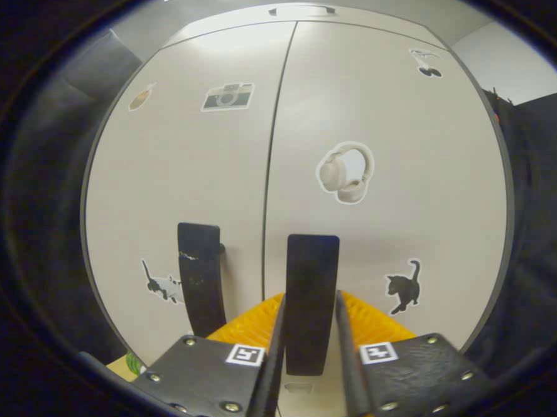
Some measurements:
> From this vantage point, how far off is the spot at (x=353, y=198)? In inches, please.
5.6 inches
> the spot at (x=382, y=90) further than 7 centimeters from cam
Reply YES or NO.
YES
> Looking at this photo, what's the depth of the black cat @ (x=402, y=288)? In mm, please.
132 millimeters
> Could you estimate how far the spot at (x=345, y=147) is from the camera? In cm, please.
14.6 centimeters
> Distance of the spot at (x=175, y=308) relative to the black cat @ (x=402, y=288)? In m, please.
0.216 meters
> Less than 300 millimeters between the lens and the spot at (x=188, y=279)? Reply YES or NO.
YES
